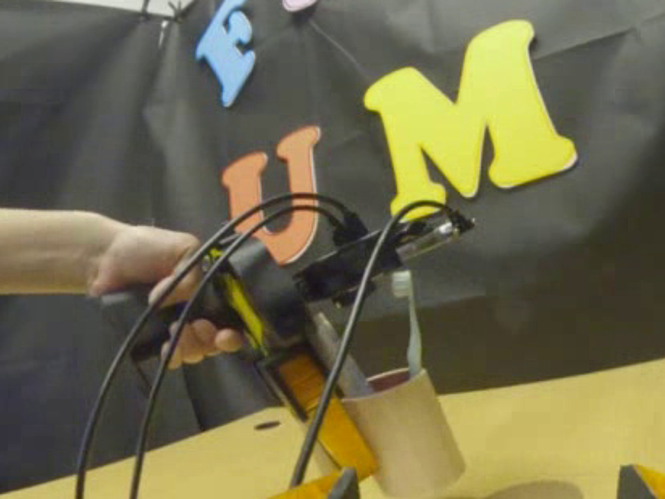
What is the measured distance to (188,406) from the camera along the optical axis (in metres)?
1.377

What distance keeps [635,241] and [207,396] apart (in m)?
1.175

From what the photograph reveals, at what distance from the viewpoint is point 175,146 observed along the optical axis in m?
1.512

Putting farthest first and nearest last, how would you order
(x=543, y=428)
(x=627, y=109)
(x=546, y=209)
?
(x=546, y=209)
(x=627, y=109)
(x=543, y=428)

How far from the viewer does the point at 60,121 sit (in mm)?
1402

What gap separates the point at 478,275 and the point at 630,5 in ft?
1.793

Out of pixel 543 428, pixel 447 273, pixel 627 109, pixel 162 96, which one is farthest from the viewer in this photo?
pixel 162 96

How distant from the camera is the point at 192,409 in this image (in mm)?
1385

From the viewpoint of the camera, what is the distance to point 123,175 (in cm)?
151.9

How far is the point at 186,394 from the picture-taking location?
4.549 ft

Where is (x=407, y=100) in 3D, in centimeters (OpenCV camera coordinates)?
(12.4, -30.1, 88.7)

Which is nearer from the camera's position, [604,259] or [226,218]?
[604,259]

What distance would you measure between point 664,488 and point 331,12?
46.87 inches

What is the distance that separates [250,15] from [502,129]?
36.15 inches

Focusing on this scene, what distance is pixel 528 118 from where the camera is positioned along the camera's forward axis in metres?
0.728

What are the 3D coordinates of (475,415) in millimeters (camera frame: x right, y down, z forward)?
(181, 255, 643)

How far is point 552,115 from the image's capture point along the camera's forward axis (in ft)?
2.296

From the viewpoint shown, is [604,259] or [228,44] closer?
[604,259]

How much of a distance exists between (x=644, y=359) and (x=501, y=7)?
706mm

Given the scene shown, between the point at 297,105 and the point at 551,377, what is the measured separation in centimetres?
82.2

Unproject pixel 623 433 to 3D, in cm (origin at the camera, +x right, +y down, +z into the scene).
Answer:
(26.5, 20.6, 40.7)

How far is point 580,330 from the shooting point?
2.253ft

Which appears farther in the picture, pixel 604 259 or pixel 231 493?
pixel 604 259
